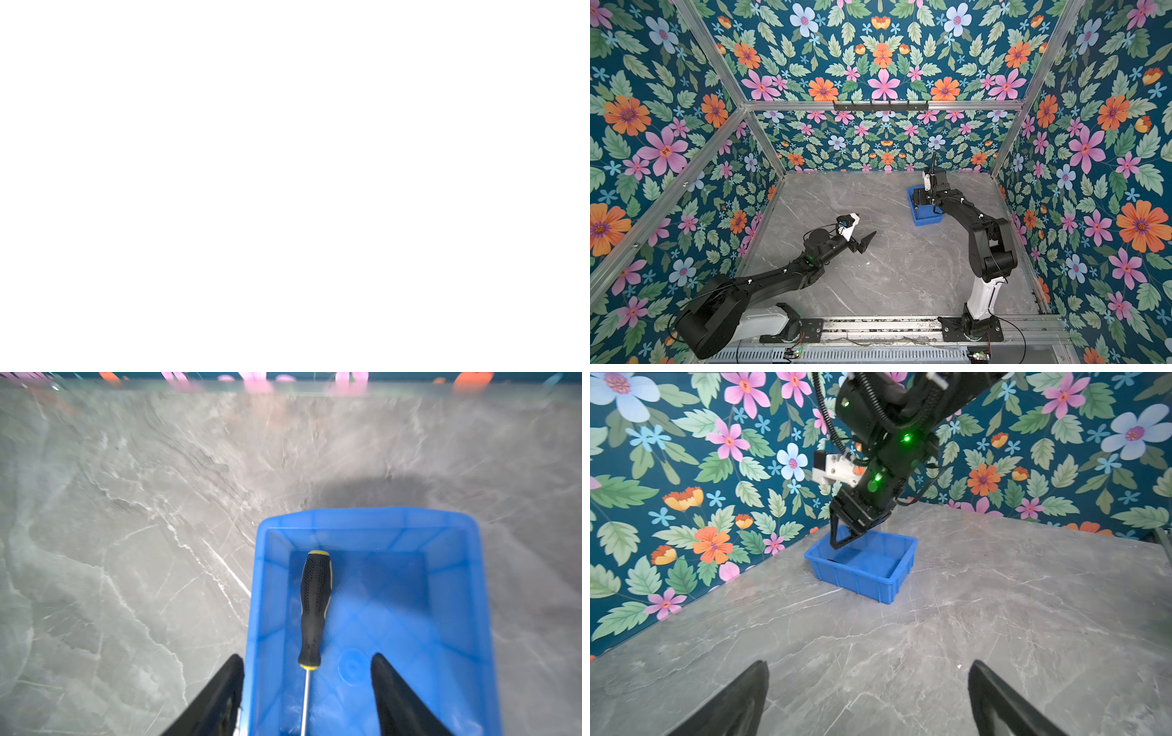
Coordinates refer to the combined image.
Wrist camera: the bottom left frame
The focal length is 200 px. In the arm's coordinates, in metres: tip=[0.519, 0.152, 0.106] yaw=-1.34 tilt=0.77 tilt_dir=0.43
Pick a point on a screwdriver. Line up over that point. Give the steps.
Screwdriver: at (315, 604)
Going straight down, the gripper lands at: (313, 643)
Offset right in the image: about 0.002 m
Offset up in the image: about 0.026 m
Image right, in the arm's axes = (cos(yaw), sin(yaw)) = (cos(-1.34), sin(-1.34)) = (0.229, -0.973)
Image up, in the arm's axes = (-sin(yaw), cos(yaw)) = (0.973, 0.229)
Move = offset right * image right + offset up * image up = 0.002 * (0.229, -0.973) + 0.026 * (0.973, 0.229) = (0.026, 0.004) m
New position = tip + move = (0.519, 0.152) + (0.026, 0.004) = (0.545, 0.156) m
Length of the move = sqrt(0.026^2 + 0.004^2) = 0.026 m
Lined up before moving (within 0.02 m)? 0.026 >= 0.02, so no
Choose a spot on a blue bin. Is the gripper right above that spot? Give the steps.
Blue bin: at (362, 515)
Going straight down, the gripper lands at: (313, 643)
Offset right in the image: about 0.037 m
Offset up in the image: about 0.076 m
Image right, in the arm's axes = (cos(yaw), sin(yaw)) = (cos(-1.34), sin(-1.34)) = (0.229, -0.973)
Image up, in the arm's axes = (-sin(yaw), cos(yaw)) = (0.973, 0.229)
Move = offset right * image right + offset up * image up = 0.037 * (0.229, -0.973) + 0.076 * (0.973, 0.229) = (0.082, -0.019) m
New position = tip + move = (0.519, 0.152) + (0.082, -0.019) = (0.601, 0.133) m
Length of the move = sqrt(0.082^2 + (-0.019)^2) = 0.084 m
Lined up (within 0.02 m)? 0.084 >= 0.02, so no
